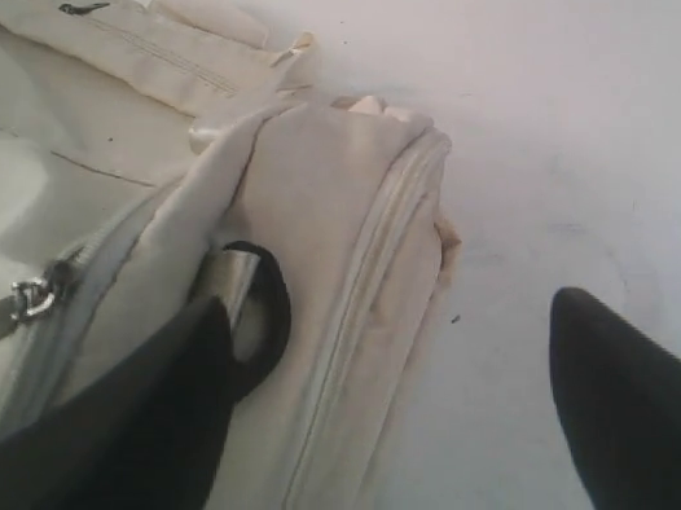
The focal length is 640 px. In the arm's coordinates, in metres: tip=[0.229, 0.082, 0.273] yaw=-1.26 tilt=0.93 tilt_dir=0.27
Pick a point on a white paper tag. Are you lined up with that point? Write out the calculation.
White paper tag: pixel (207, 5)
Spot straight below the gripper: (342, 505)
Error right in the image ≈ -0.118 m
Error up in the image ≈ 0.337 m
Image right, in the arm's axes = (cos(yaw), sin(yaw)) = (cos(-1.26), sin(-1.26)) = (0.306, -0.952)
Image up, in the arm's axes = (-sin(yaw), cos(yaw)) = (0.952, 0.306)
Move = error right × image right + error up × image up = -0.118 × (0.306, -0.952) + 0.337 × (0.952, 0.306) = (0.285, 0.215) m
Goal = tip + move = (0.229, 0.082) + (0.285, 0.215) = (0.514, 0.297) m
Distance to move = √(0.285² + 0.215²) = 0.357 m
Lined up (within 0.02 m)? 0.357 ≥ 0.02, so no
